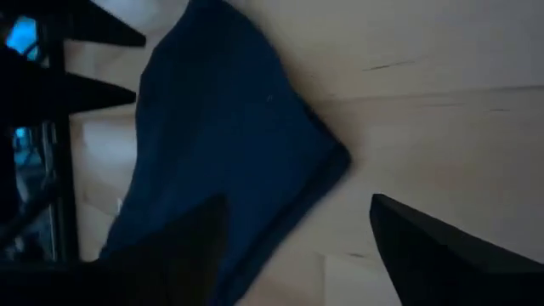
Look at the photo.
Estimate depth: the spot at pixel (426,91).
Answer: 12.6 cm
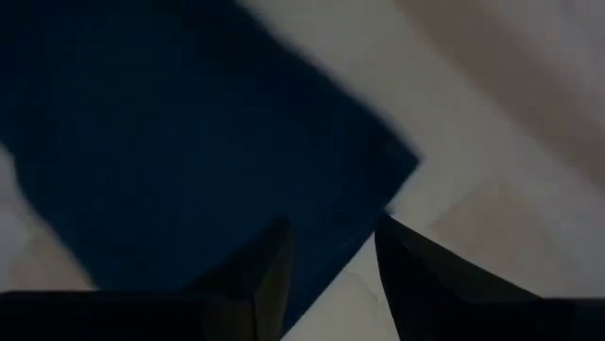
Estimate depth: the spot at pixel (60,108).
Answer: 18.4 cm
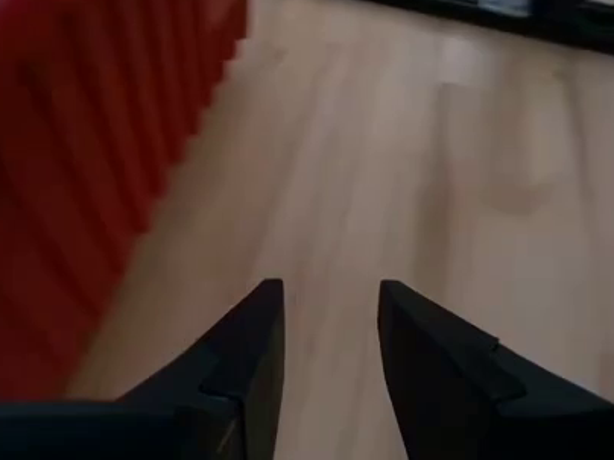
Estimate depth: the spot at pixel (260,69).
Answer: 49.5 cm
